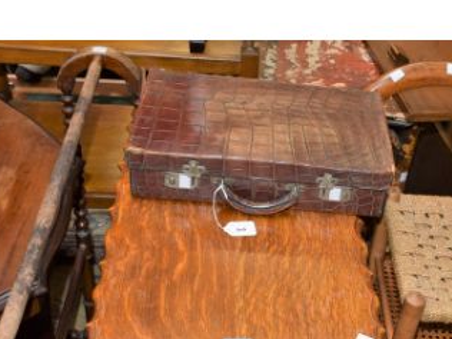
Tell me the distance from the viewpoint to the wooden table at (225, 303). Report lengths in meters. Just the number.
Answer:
1.5
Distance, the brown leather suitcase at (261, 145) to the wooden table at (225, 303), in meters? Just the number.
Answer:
0.3
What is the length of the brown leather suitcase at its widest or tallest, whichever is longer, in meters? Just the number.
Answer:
0.4
